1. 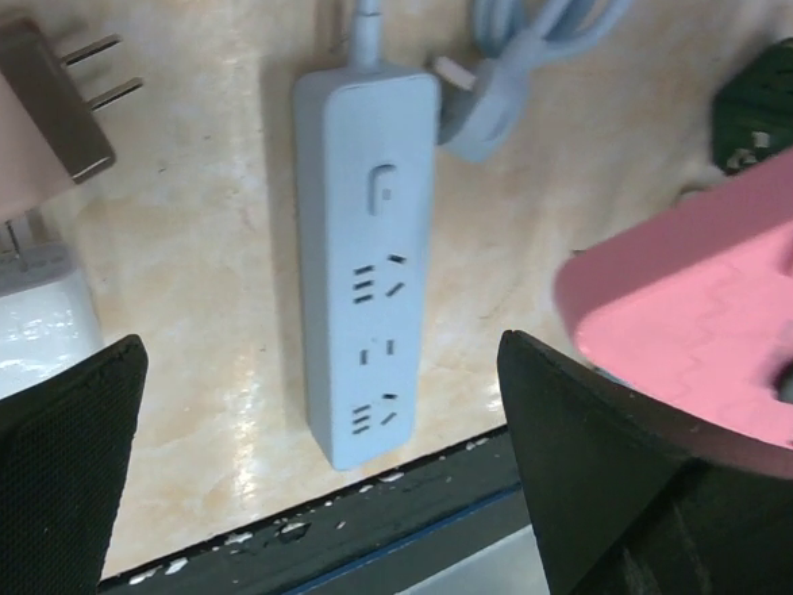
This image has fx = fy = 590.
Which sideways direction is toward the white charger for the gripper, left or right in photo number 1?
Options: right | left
left
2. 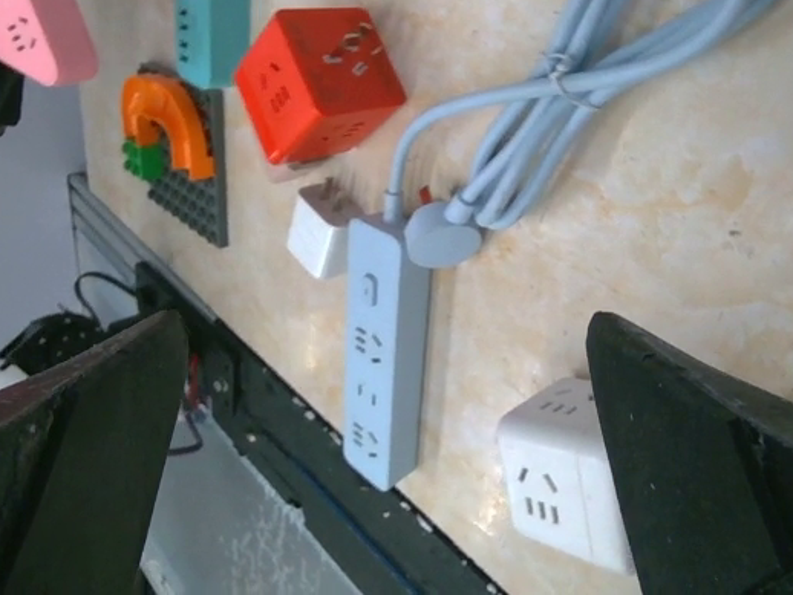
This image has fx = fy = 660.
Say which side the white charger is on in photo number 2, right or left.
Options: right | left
right
